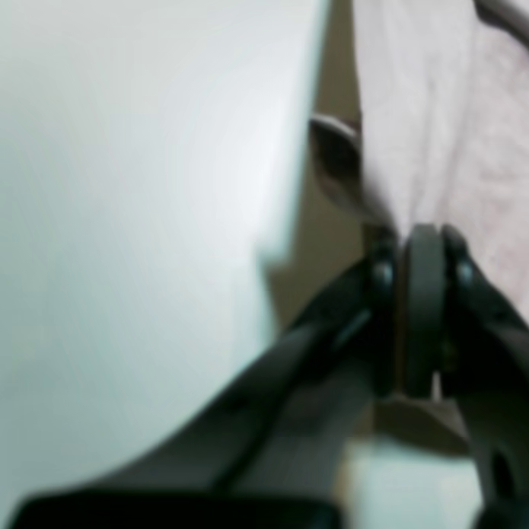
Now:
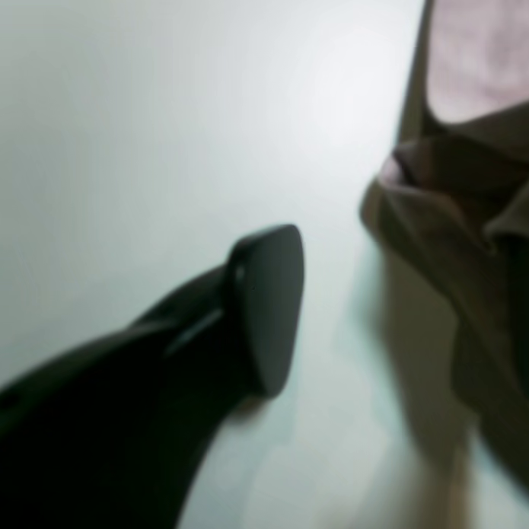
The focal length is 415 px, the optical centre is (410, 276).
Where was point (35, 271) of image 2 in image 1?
out of view
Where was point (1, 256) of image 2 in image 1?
out of view
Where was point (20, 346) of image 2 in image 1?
out of view
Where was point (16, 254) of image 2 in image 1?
out of view
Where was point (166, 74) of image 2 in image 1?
out of view
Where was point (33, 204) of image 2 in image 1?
out of view
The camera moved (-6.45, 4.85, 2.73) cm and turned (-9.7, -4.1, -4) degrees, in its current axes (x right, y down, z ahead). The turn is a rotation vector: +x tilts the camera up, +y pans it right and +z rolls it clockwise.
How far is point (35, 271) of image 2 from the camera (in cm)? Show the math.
Same point in image 1: out of view, so can't triangulate
Depth by eye ≈ 10.4 cm
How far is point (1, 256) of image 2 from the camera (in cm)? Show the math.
Same point in image 1: out of view, so can't triangulate
Depth by eye ≈ 10.2 cm
